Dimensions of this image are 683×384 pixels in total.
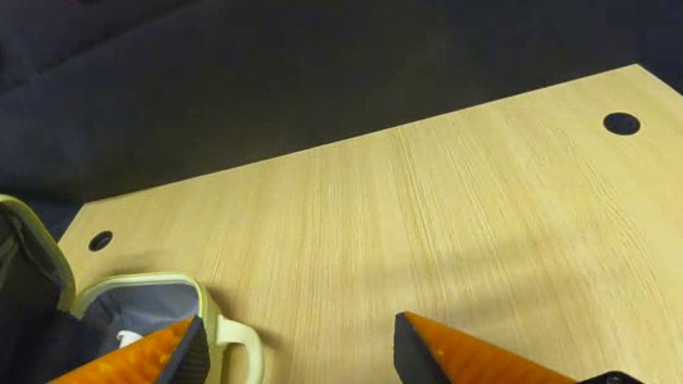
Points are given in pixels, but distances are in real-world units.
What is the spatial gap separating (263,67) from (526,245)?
15.14 inches

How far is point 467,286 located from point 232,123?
0.391m

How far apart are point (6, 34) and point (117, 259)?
425mm

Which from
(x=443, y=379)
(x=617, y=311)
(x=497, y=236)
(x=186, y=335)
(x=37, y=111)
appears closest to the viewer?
(x=443, y=379)

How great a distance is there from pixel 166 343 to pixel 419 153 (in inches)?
19.01

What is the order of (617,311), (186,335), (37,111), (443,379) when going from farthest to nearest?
(37,111), (617,311), (186,335), (443,379)

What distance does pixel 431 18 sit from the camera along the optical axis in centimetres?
44.9

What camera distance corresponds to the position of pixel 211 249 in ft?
1.763

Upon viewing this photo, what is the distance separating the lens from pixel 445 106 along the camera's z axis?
56.6cm

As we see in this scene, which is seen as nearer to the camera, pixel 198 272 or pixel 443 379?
pixel 443 379

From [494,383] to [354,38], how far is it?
17.83 inches

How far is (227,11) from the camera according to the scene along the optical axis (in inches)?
16.45

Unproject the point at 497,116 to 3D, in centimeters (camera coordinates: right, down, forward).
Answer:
(23.1, -12.3, 56.8)

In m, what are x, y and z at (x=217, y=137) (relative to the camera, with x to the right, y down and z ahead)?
(-0.178, -0.091, 0.578)

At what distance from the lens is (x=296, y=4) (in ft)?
1.379

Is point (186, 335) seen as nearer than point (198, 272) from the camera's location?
Yes

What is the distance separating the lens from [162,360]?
11.4 cm

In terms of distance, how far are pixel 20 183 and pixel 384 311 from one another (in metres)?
0.685

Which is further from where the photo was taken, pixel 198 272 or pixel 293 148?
pixel 293 148

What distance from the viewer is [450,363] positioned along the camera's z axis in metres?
0.115

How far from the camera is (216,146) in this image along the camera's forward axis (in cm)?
59.3

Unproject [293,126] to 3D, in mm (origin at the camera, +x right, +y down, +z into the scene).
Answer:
(-66, -106, 573)

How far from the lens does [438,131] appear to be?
58.5cm
